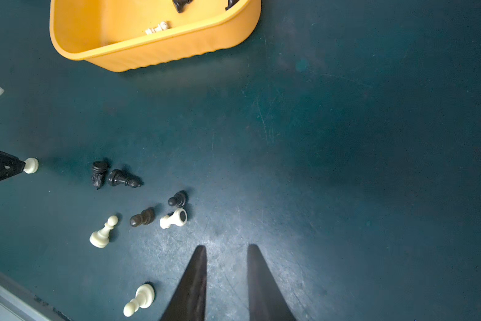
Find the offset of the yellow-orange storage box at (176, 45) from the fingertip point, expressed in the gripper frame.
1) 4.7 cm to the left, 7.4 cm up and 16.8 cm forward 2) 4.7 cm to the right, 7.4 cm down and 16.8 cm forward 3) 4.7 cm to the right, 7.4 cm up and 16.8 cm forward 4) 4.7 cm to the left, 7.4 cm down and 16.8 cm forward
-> 1
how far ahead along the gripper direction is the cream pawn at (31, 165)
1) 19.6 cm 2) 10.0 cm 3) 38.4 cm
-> 1
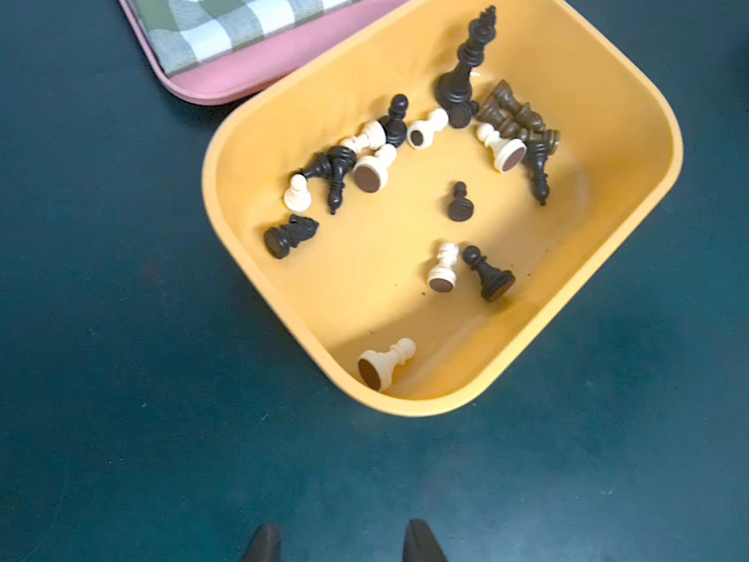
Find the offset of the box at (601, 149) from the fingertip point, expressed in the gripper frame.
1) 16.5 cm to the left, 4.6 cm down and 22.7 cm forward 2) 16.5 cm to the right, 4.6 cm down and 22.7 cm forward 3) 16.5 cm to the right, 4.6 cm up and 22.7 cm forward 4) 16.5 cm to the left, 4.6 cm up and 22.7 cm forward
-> 3
